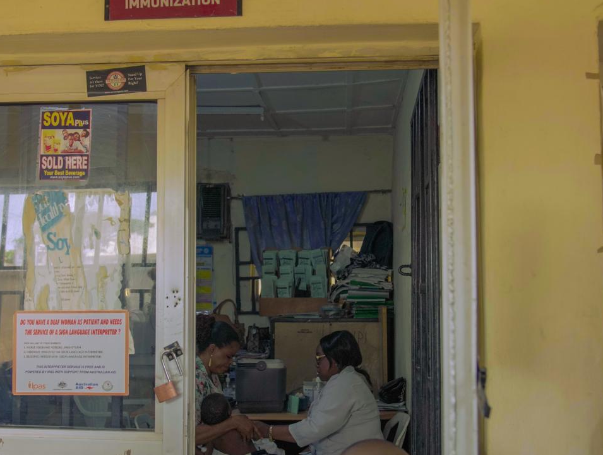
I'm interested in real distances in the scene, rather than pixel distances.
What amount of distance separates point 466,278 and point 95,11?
1.69 metres

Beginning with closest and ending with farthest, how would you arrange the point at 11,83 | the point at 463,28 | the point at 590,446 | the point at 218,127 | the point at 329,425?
the point at 463,28 → the point at 590,446 → the point at 11,83 → the point at 329,425 → the point at 218,127

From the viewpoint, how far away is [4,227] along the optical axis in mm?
2309

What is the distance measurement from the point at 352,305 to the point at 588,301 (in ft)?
13.3

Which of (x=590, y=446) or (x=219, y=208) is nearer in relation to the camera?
(x=590, y=446)

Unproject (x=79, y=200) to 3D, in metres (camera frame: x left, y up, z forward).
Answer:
(0.79, 0.10, 2.31)

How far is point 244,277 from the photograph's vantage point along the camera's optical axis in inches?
284

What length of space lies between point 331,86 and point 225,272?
278 cm

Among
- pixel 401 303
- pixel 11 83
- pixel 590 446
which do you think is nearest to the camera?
pixel 590 446

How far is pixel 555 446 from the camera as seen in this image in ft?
6.36

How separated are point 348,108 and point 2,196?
4.14 m

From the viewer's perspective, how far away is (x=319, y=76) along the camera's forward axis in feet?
16.4

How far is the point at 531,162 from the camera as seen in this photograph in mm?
2035

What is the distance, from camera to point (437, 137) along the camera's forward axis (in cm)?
291

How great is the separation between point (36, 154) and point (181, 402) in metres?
1.03

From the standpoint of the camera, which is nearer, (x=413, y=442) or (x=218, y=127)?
(x=413, y=442)

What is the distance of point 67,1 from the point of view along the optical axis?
217 centimetres

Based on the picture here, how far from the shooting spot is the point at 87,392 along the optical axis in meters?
2.20

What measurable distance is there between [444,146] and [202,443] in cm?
295

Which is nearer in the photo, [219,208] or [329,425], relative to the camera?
[329,425]

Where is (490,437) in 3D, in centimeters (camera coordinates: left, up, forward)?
(-56, -62, 195)

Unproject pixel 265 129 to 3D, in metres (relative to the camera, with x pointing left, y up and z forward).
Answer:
(0.38, 1.02, 6.87)

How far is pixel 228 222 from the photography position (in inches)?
286
